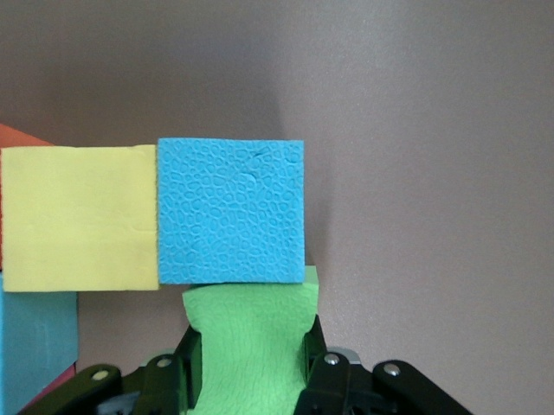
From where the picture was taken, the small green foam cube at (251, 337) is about 135 mm away.
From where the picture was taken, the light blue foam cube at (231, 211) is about 136 mm away.
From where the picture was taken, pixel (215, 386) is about 133 mm away.
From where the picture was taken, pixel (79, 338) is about 192 mm away.
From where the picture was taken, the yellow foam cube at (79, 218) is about 133 mm away.
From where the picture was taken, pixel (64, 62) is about 195 mm away.
